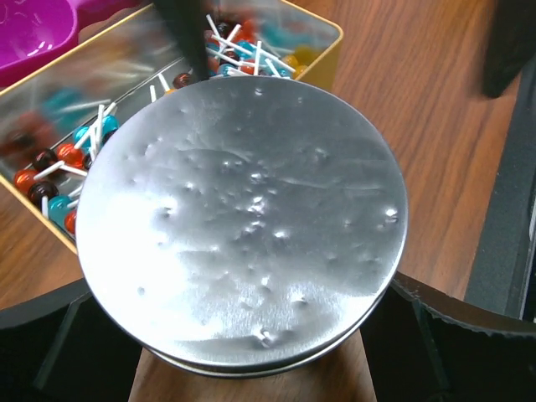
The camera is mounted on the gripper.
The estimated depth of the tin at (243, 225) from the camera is 8cm.
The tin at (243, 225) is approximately 8cm in width.
